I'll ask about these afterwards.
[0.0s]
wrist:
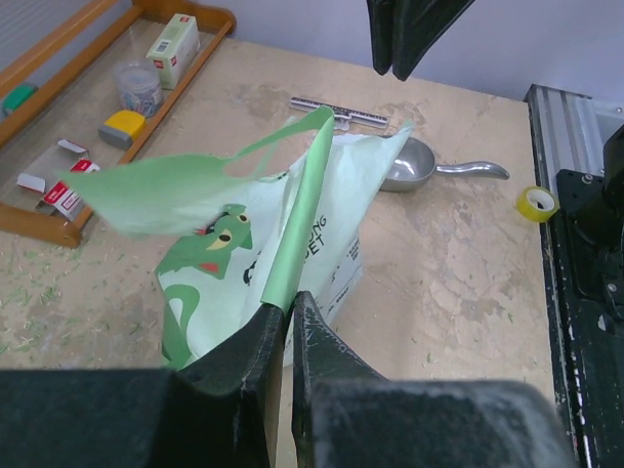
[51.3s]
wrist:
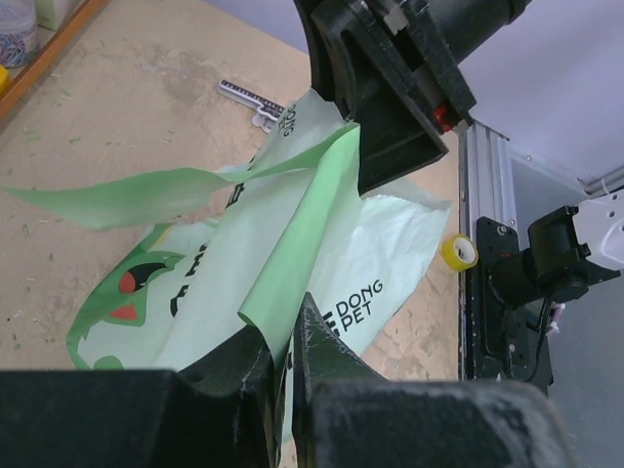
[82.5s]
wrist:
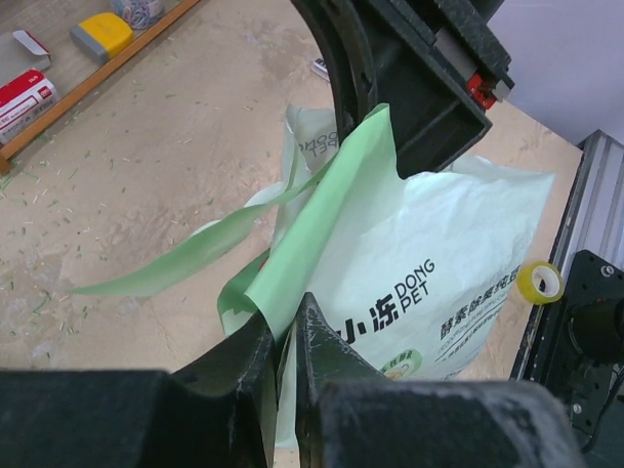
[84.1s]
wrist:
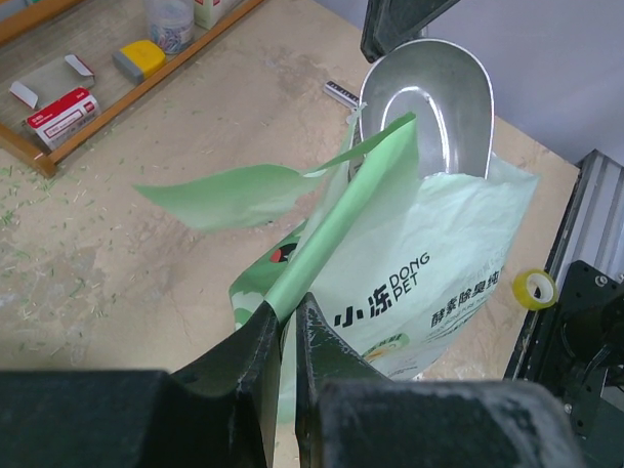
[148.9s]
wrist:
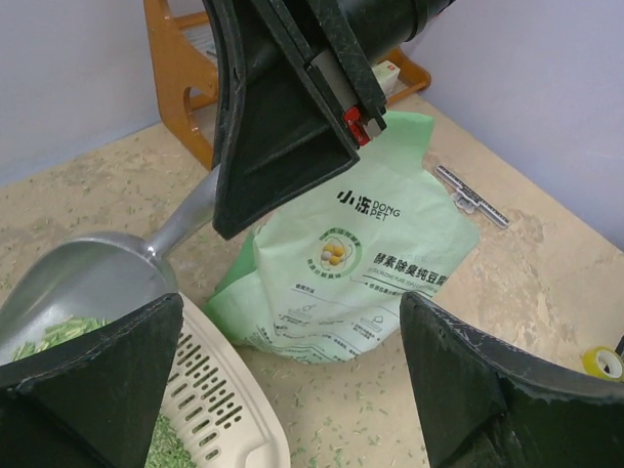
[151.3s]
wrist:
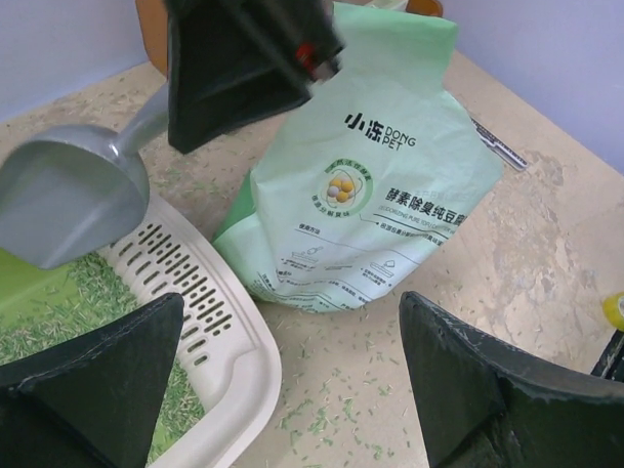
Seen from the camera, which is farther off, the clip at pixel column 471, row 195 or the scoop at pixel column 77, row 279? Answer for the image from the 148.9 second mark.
the clip
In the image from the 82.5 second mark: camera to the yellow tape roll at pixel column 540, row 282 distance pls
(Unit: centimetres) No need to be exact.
46 cm
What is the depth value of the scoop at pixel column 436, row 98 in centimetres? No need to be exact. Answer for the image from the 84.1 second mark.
25 cm
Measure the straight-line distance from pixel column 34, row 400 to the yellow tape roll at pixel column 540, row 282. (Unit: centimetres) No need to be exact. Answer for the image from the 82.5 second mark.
51 cm
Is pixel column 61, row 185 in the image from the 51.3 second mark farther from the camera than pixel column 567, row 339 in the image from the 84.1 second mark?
no
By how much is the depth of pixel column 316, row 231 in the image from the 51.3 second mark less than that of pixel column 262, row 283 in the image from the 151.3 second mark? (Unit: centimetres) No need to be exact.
23 cm
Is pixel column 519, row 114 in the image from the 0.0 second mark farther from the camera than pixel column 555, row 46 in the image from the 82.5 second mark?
yes
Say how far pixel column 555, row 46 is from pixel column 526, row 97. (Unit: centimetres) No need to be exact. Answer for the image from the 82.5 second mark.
8 cm
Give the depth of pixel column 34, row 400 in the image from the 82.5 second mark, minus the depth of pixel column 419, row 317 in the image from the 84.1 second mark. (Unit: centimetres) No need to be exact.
-17 cm
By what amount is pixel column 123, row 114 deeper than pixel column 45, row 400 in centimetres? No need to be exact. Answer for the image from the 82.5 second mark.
39 cm
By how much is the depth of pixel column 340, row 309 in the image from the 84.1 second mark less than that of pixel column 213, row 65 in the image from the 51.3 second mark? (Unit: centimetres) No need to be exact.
33 cm
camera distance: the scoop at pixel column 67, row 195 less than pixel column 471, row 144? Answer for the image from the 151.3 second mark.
yes
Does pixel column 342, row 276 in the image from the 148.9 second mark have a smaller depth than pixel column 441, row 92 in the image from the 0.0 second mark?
yes
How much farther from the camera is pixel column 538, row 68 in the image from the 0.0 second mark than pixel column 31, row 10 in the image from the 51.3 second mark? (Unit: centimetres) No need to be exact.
28 cm
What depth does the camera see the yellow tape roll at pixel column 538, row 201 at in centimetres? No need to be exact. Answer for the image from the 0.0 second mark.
53 cm
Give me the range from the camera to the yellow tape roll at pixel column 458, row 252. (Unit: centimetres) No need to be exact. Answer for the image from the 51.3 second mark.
53 cm
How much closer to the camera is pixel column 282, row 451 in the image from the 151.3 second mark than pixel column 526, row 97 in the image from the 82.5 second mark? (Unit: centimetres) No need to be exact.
19 cm
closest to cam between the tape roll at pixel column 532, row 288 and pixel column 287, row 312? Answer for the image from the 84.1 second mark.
pixel column 287, row 312
